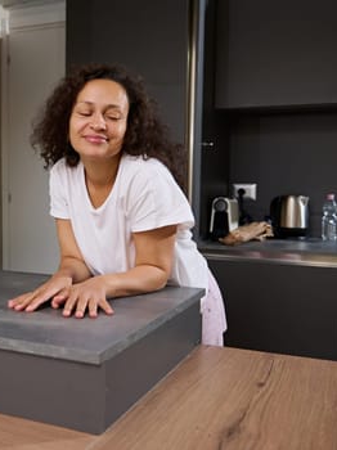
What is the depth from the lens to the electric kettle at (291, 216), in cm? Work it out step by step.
Edges: (289, 194), (289, 237)
True size parallel to the image plane ≈ 21.2 cm
Apparent size = 237 - 194 = 43 px
Focal length ≈ 550 px
Distance from the camera = focal length × true size / apparent size = 550 × 21.2 / 43 = 271.2 cm
